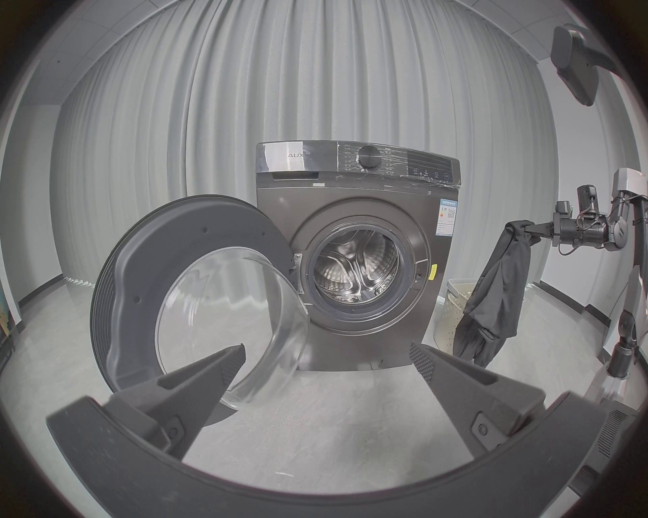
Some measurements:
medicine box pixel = Not in frame.
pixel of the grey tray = Not found.
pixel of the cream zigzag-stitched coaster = Cream zigzag-stitched coaster not visible.
